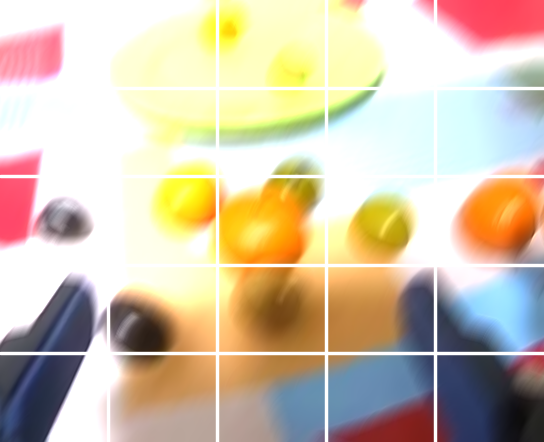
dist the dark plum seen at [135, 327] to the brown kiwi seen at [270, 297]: 2.1 inches
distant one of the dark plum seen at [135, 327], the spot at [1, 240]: The spot at [1, 240]
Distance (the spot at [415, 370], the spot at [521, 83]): 10.2 inches
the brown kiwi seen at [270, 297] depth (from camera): 7.1 inches
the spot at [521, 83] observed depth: 12.7 inches
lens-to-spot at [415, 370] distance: 7.0 inches
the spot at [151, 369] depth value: 7.3 inches
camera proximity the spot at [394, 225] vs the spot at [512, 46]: The spot at [394, 225]
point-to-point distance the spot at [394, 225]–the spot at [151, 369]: 4.8 inches
